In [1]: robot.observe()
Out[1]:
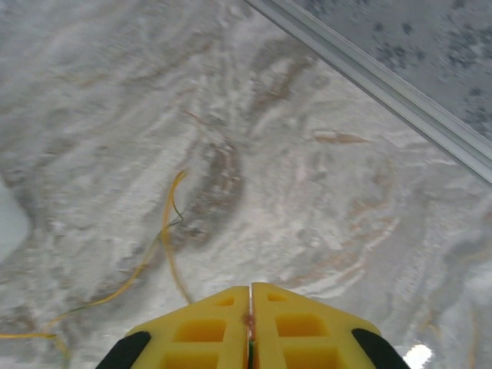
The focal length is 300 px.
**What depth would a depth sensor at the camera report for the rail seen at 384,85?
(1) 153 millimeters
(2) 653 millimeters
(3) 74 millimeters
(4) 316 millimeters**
4

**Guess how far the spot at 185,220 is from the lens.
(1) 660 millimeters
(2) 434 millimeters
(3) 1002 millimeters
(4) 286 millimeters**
4

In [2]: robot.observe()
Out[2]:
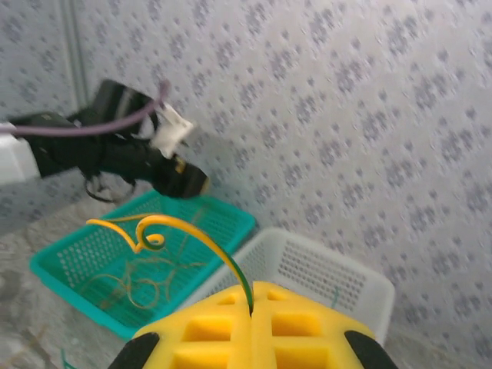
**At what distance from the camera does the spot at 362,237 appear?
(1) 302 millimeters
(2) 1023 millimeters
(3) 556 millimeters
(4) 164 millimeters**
3

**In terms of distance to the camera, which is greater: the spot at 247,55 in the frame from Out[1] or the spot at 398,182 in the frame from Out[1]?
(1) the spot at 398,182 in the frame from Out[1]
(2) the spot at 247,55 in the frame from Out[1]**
2

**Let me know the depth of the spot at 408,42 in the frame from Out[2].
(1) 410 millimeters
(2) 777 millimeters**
1

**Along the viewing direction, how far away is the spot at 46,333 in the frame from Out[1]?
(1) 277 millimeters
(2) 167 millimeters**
1

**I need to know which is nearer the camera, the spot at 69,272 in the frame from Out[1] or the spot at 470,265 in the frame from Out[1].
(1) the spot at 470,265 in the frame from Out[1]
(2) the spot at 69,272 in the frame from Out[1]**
1

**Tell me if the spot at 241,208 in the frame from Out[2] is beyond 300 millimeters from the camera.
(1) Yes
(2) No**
1

